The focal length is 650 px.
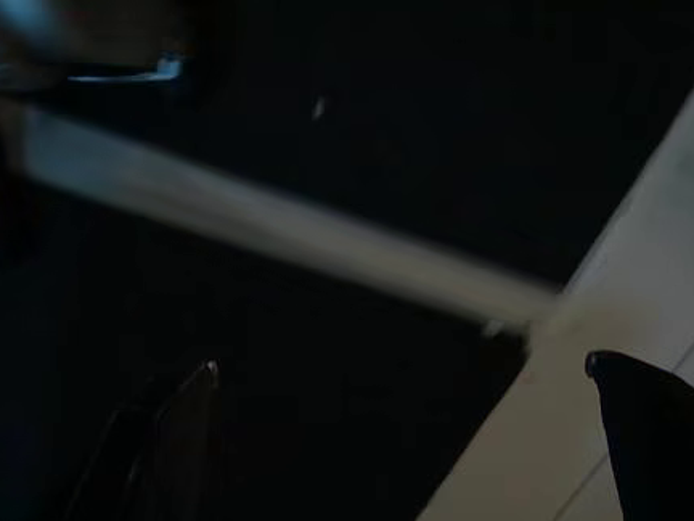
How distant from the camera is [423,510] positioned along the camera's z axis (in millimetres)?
728

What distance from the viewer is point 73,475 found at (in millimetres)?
73

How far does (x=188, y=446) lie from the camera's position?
3.69 inches

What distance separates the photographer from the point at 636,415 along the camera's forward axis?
9.3cm

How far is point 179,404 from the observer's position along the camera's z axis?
0.295ft
